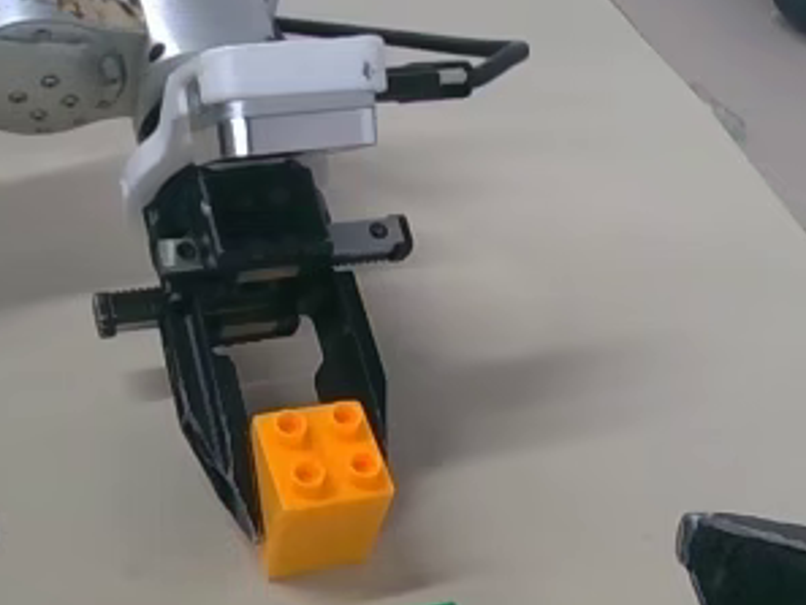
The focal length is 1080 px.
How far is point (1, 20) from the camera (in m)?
0.309
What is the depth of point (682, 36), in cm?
48.8
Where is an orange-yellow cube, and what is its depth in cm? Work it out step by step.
Pixel: (327, 489)
Edge pixels: (309, 409), (334, 564)
Size in the image = √((334 - 309)² + (564 - 409)²) = 157 px
Actual size ≈ 4.3 cm
Depth = focal length × actual size / size in the image = 1080 × 4.3 / 157 = 29.6 cm
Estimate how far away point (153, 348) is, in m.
0.351
